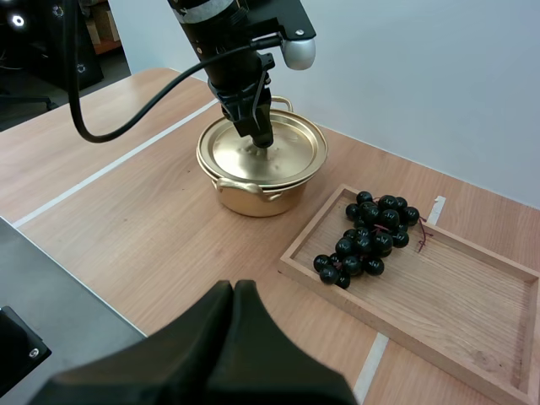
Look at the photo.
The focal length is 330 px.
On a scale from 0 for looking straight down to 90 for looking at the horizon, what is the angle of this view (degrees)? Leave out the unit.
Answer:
44
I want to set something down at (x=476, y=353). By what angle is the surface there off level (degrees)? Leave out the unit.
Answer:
0
